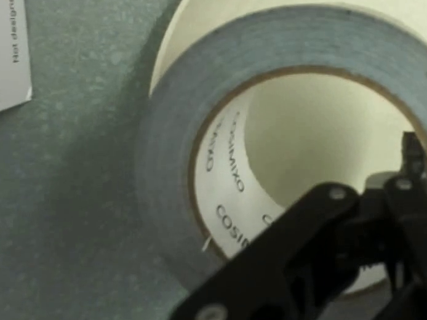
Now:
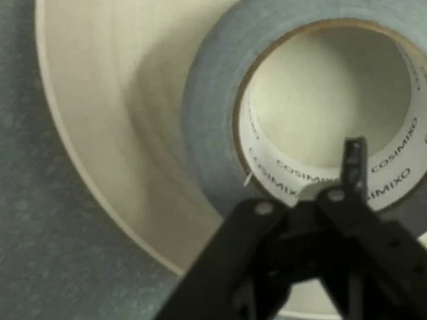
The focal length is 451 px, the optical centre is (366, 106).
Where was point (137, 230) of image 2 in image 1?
hidden
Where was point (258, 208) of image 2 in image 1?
on the gripper
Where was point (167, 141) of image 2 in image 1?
hidden
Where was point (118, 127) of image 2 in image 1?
hidden
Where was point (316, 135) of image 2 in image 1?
hidden
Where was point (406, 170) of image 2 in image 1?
out of view
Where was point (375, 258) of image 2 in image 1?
on the gripper
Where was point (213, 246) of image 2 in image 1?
on the gripper
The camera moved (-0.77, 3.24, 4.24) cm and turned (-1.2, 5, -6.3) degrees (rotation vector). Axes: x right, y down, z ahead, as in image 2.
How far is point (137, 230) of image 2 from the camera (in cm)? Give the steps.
Match in image 1: hidden, so can't triangulate
Estimated depth: about 18.6 cm
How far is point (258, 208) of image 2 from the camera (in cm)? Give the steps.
Match in image 1: it moves with the camera, so can't triangulate
Estimated depth: about 11.2 cm
